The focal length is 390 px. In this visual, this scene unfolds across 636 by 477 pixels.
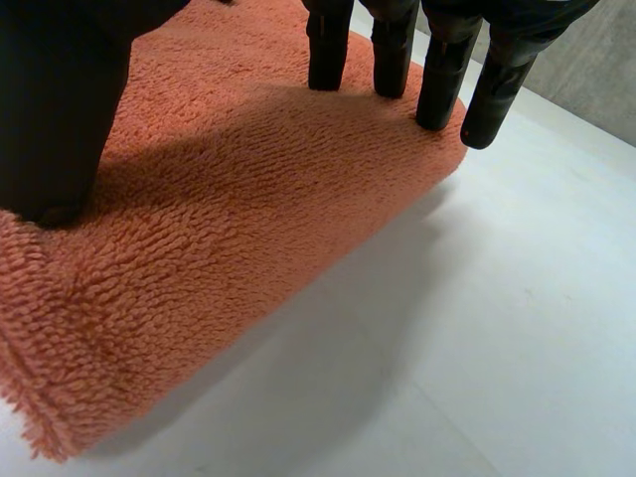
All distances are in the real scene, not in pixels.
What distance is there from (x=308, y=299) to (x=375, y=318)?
25 millimetres

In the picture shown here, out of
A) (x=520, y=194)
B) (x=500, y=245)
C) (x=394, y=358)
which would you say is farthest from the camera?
(x=520, y=194)

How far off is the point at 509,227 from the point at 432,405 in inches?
5.32

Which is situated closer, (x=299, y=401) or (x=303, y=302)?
(x=299, y=401)

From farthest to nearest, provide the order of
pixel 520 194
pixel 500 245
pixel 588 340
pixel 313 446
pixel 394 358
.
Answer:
1. pixel 520 194
2. pixel 500 245
3. pixel 588 340
4. pixel 394 358
5. pixel 313 446

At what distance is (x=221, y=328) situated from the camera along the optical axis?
8.9cm

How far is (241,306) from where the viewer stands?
9.3 centimetres

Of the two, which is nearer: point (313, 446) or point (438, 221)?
point (313, 446)

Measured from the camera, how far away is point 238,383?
0.11 meters

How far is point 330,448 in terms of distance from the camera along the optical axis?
10.1cm

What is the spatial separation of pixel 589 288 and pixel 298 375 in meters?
0.17

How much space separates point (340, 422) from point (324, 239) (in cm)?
5.1

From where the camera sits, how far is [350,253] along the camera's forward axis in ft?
0.54

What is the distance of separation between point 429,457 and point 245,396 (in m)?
0.05

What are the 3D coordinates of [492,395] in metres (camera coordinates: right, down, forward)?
(0.059, 0.053, 0.130)

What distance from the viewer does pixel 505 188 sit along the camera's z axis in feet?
0.84

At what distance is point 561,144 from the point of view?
15.02 inches

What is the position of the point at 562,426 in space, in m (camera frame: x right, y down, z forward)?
(0.082, 0.063, 0.128)

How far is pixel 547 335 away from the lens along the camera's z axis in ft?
0.53

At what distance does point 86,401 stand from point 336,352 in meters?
0.07

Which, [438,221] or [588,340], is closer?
[588,340]

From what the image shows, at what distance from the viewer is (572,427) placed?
0.13 metres

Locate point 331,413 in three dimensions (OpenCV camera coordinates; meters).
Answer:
(0.005, 0.050, 0.109)
